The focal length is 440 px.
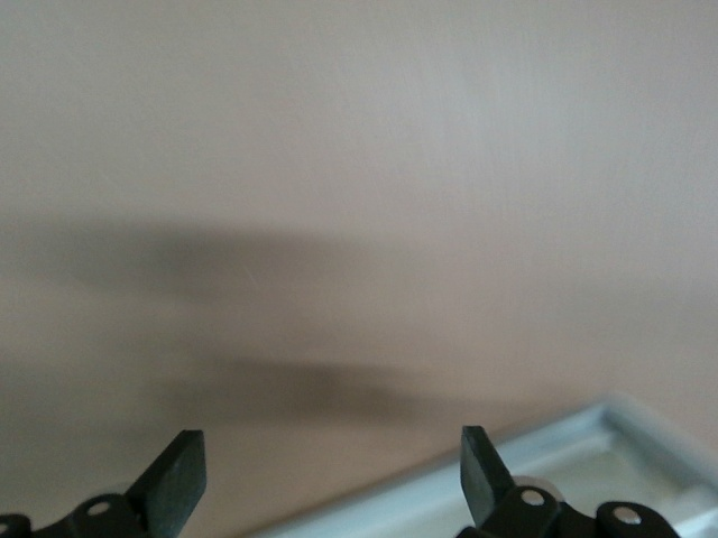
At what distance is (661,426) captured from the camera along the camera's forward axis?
9.63 inches

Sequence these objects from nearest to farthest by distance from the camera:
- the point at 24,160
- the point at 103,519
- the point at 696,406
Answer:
the point at 103,519 < the point at 24,160 < the point at 696,406

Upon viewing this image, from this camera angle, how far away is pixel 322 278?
216mm

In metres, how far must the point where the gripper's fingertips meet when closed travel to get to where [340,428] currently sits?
0.07

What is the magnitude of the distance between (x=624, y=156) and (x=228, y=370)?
0.736 ft

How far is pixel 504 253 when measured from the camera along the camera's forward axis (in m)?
0.22

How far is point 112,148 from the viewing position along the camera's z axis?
0.647 ft

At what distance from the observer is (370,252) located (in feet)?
0.70

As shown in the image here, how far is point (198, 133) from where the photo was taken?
0.20 metres

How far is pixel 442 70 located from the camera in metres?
0.20

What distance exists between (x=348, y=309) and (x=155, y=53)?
146mm

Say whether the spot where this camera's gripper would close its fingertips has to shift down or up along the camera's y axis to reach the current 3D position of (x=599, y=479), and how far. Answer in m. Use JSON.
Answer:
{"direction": "down", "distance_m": 0.039}

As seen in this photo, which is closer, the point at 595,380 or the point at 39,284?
the point at 39,284

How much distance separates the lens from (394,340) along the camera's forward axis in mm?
225

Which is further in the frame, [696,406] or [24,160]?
[696,406]

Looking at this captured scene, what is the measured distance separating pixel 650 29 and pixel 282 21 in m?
0.17

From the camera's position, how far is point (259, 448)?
236 mm

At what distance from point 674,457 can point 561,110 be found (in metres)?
0.17

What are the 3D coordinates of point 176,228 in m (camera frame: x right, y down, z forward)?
(-0.089, -0.022, 0.207)

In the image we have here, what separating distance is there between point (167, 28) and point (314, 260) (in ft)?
0.39

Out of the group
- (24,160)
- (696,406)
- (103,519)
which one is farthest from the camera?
(696,406)

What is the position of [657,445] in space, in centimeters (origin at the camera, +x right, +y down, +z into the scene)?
(13.8, 8.0, 20.2)

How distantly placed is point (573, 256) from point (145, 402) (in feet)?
0.77

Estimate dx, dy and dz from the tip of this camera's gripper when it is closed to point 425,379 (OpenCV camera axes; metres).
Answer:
(0.044, -0.006, 0.067)

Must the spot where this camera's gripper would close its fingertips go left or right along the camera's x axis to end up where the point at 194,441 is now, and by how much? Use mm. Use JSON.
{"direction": "left", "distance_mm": 45}

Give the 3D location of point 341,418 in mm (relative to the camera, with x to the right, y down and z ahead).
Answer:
(-11, 78, 234)
